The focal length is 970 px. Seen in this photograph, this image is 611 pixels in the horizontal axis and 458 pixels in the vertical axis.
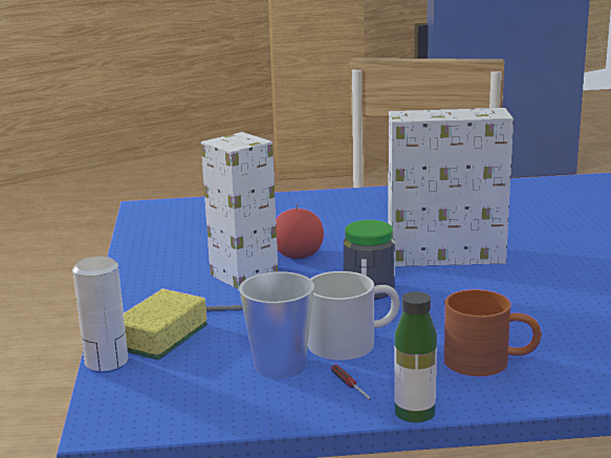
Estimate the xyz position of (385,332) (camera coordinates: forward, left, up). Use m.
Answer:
(1.246, -0.102, -0.133)

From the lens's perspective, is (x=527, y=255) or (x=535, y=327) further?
(x=527, y=255)

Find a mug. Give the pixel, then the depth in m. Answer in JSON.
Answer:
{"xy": [346, 317], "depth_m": 1.161}

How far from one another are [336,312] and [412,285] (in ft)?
0.821

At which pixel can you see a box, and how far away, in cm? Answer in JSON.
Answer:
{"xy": [240, 206], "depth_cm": 134.5}

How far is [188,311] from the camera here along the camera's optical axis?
1233 mm

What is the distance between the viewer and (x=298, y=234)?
1442mm

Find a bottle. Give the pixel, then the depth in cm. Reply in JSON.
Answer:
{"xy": [415, 360], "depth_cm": 101.8}

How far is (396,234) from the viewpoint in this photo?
1.428m

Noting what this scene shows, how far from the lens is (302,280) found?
45.67 inches

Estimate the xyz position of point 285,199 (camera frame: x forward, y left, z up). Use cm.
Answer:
(174.7, 3.6, 5.3)

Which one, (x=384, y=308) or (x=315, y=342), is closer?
(x=315, y=342)

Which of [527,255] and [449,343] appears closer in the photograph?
[449,343]

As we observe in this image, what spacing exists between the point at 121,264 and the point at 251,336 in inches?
16.46

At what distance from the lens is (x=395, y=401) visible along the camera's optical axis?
1055 millimetres

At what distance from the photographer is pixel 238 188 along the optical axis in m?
1.334

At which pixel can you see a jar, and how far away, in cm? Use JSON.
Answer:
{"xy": [370, 252], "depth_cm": 130.6}

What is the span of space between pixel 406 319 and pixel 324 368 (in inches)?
7.25

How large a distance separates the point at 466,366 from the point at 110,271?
43.0 cm

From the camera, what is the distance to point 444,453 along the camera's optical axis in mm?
2386

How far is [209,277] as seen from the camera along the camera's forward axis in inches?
56.27
